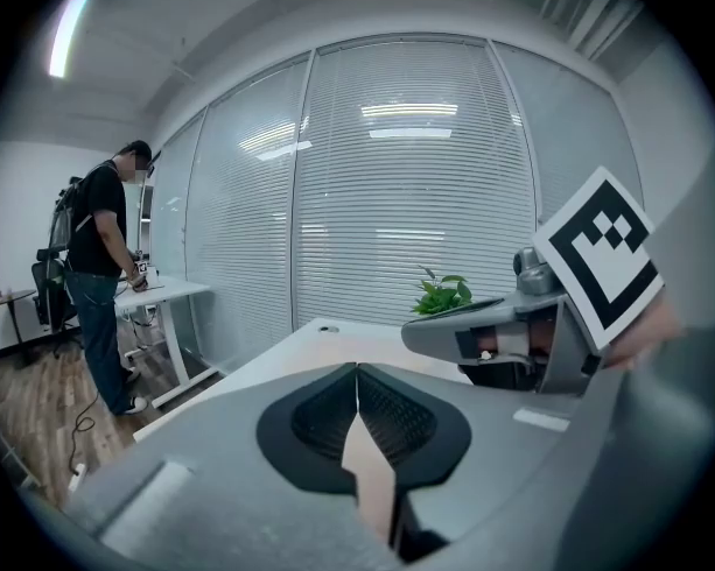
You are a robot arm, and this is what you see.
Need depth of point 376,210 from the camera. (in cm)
70.2 cm.

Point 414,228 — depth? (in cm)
67.4 cm.

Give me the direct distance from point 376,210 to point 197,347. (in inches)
73.3 in.

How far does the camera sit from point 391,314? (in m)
0.751 m.

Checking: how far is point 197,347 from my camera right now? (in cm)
123.7 cm.

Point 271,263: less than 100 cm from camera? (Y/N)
Y.

